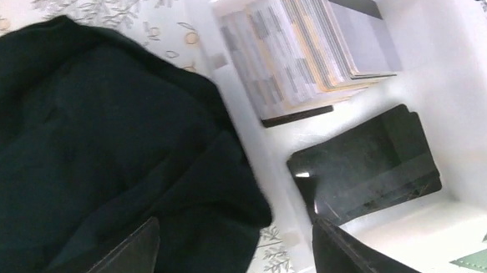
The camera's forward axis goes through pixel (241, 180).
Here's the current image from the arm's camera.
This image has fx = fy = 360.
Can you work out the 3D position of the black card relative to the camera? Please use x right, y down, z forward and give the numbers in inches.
(3.2, -0.4, 9.4)
